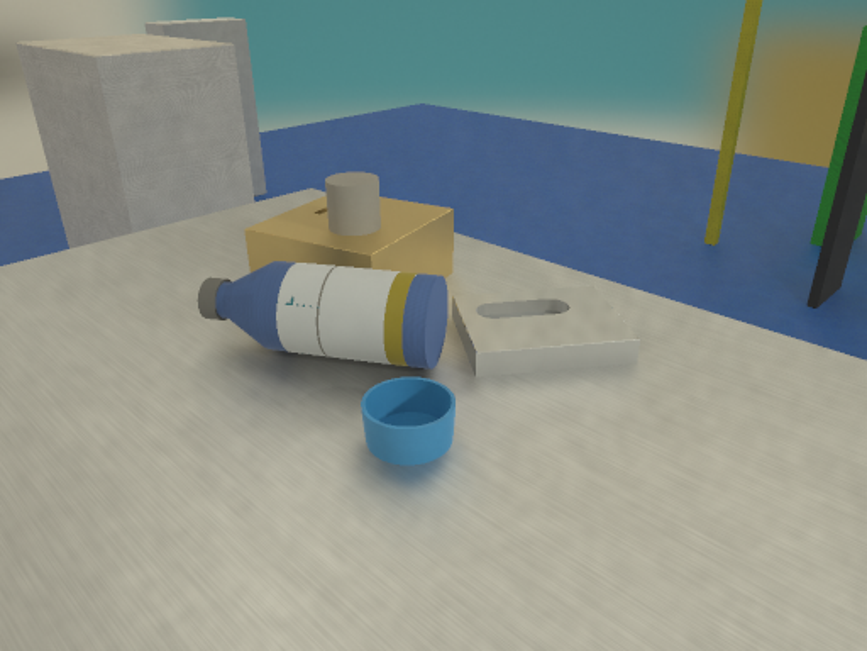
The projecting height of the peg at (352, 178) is 1.5 inches.
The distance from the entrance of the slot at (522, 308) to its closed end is 0.4 inches.
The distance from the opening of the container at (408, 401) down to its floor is 0.9 inches.
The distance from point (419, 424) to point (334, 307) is 3.8 inches.
